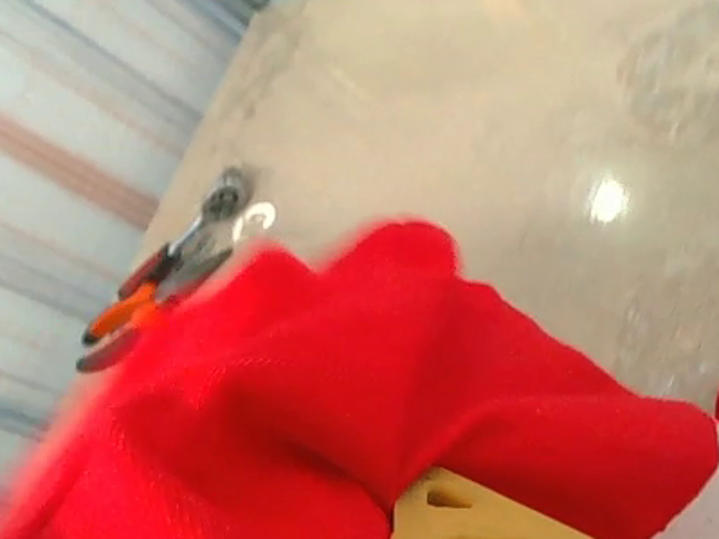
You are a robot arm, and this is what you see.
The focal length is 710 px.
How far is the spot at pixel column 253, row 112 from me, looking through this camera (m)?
0.619 metres
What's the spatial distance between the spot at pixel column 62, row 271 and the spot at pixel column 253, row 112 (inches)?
9.6 inches
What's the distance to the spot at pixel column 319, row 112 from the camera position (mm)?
537 millimetres
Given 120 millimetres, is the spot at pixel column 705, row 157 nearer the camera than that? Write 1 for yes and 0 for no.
0
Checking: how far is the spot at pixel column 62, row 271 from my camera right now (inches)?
26.8 inches
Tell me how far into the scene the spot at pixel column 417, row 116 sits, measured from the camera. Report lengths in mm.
449 millimetres
